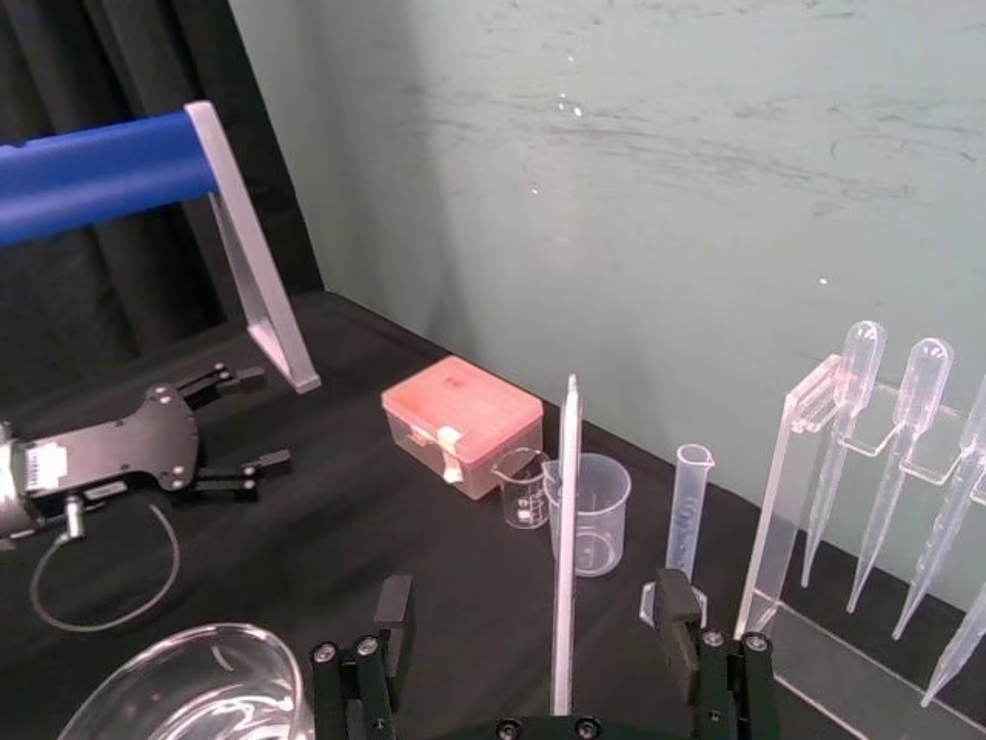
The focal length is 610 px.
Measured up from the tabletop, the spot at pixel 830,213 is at 126 millimetres.
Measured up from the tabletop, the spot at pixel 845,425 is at 175 millimetres.
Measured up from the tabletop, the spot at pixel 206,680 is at 94 millimetres.
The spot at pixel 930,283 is 81 millimetres above the tabletop.
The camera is 349 millimetres above the tabletop.
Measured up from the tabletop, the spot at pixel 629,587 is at 0 millimetres.
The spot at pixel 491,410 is 53 millimetres above the tabletop.
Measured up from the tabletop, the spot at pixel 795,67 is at 250 millimetres.
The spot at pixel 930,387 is 204 millimetres above the tabletop.
